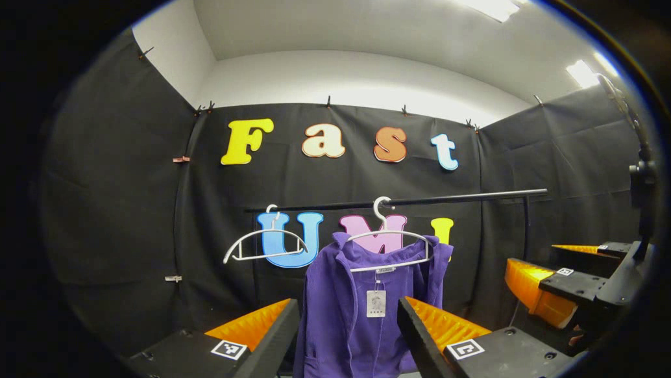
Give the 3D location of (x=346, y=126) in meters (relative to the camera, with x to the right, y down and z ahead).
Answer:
(0.063, -0.450, 1.255)

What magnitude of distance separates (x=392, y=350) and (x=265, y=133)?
1.331 metres

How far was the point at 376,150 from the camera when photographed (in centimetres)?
122.5

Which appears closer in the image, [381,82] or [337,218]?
[337,218]

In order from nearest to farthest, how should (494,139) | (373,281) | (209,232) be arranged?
(373,281)
(209,232)
(494,139)

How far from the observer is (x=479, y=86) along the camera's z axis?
202.1 centimetres

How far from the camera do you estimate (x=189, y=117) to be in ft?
3.311

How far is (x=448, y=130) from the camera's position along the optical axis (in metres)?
1.347

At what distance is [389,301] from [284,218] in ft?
2.311

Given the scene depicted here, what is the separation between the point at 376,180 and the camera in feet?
3.829

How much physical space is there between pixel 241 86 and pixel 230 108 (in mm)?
857

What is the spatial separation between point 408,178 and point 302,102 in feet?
3.007

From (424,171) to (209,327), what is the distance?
174.2 cm

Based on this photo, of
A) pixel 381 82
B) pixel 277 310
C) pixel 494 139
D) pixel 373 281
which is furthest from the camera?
pixel 381 82

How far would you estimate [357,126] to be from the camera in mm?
1266

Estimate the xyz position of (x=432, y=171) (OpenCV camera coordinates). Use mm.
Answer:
(620, -140, 1228)

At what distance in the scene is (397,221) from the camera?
107.9 centimetres

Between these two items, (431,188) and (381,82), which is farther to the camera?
(381,82)

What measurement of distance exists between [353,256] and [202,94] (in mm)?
2337

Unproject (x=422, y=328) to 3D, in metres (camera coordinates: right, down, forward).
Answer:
(0.049, 0.090, 0.085)

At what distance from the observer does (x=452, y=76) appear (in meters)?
1.996

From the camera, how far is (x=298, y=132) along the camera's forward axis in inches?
46.98

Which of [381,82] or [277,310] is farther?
[381,82]
